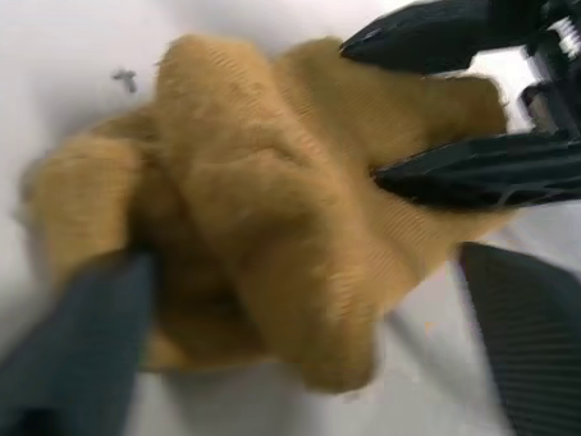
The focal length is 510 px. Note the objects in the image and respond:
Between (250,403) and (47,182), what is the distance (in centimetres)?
5.8

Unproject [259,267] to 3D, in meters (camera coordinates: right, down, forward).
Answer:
(-0.006, 0.009, 0.091)

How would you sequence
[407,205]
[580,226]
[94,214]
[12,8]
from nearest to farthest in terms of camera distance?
[94,214] < [12,8] < [407,205] < [580,226]

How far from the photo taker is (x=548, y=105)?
0.571ft

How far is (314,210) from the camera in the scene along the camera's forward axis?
85mm

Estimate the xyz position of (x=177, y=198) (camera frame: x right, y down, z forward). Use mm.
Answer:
(-23, -4, 100)

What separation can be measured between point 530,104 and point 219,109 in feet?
0.43

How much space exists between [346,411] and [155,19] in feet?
0.39

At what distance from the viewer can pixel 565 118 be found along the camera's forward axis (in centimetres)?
16.7

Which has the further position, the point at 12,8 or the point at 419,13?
the point at 419,13

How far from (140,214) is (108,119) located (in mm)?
27

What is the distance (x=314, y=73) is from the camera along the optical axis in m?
0.17

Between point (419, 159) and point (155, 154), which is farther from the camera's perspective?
point (419, 159)

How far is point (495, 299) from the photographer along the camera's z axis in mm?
91

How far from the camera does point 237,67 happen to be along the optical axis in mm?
102

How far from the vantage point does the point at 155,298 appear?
96mm

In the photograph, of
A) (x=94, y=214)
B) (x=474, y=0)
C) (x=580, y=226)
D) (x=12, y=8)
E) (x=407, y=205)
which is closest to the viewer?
(x=94, y=214)

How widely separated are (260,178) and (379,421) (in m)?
0.06

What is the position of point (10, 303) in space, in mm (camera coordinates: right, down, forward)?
(-47, 14, 81)

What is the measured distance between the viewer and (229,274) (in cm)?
9.7

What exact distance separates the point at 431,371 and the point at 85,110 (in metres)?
0.11

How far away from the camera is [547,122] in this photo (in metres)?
0.17

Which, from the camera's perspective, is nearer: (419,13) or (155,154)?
(155,154)
